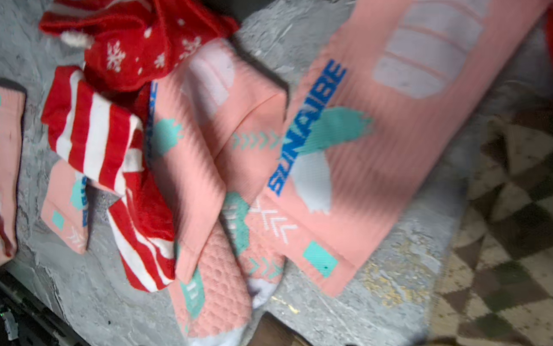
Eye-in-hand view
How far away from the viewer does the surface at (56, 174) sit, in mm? 312
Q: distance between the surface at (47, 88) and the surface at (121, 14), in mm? 213
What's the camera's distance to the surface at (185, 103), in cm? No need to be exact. 22
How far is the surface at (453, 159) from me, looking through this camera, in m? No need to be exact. 0.19
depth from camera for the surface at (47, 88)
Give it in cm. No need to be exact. 34
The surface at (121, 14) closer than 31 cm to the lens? yes
